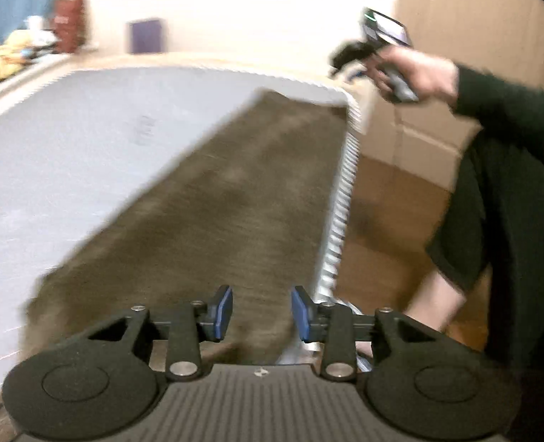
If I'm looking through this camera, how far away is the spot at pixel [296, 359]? 20.5 cm
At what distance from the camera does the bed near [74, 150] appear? 43.1 cm
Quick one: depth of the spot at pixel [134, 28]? 101.0 cm
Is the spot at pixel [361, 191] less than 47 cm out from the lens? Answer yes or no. no
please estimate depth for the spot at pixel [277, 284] 25.4 cm
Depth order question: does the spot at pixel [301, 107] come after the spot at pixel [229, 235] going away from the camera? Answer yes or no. yes
